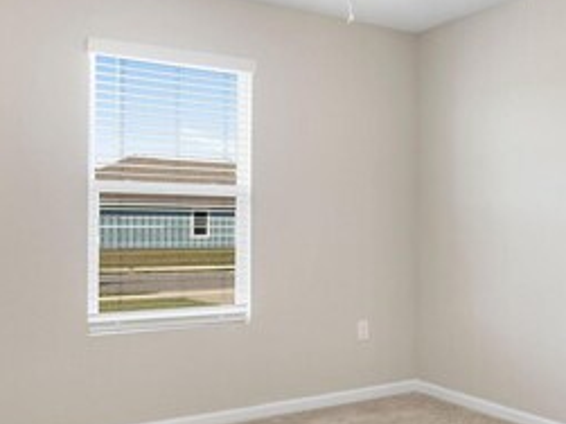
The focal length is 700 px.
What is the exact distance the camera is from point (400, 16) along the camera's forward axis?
13.6 feet

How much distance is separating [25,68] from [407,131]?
2.22 m

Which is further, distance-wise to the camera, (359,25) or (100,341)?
(359,25)

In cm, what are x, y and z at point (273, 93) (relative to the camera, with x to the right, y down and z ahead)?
(-3, -66, 400)

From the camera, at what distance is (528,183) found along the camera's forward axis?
363 centimetres

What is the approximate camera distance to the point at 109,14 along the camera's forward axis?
3567 millimetres

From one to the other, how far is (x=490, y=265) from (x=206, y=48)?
1948 mm

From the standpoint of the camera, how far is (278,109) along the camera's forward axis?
4.01 meters

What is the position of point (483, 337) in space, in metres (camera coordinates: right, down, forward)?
(1.16, 0.72, 3.91)

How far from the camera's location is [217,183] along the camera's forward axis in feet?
12.7

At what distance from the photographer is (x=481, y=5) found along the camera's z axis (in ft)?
12.7

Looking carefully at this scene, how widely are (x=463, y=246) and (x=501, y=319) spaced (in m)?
0.51

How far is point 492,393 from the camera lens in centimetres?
383

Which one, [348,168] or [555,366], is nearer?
[555,366]

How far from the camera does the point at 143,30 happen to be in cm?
365

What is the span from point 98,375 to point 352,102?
2.10m

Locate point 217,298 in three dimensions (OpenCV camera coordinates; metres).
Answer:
(-0.34, 0.48, 3.89)

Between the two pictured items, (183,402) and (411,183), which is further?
(411,183)

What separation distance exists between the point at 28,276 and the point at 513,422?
2.55 meters

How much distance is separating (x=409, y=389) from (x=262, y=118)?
1925mm

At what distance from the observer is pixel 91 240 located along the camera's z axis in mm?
3515
